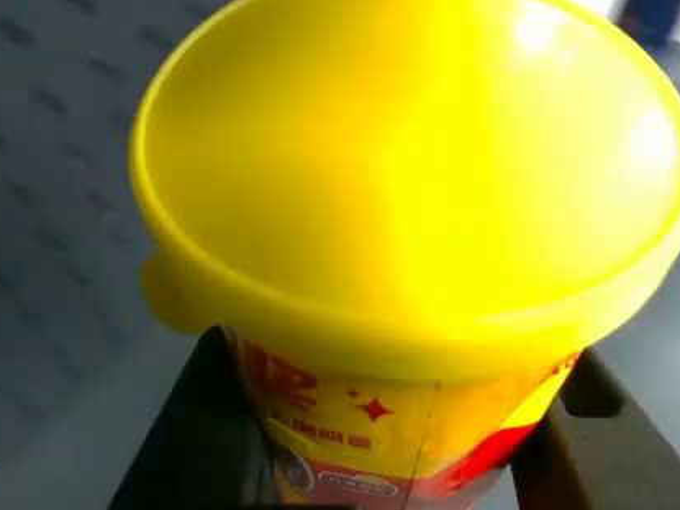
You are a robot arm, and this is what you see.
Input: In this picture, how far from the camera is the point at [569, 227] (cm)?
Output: I'd say 5.6cm.
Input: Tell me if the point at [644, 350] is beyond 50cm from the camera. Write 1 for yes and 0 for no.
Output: 0
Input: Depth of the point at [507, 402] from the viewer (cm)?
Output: About 6.5cm from the camera.
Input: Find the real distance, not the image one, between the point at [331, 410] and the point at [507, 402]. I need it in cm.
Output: I'd say 2.2cm.
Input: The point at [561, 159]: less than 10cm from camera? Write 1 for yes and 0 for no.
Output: 1
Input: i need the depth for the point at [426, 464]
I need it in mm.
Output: About 73mm.
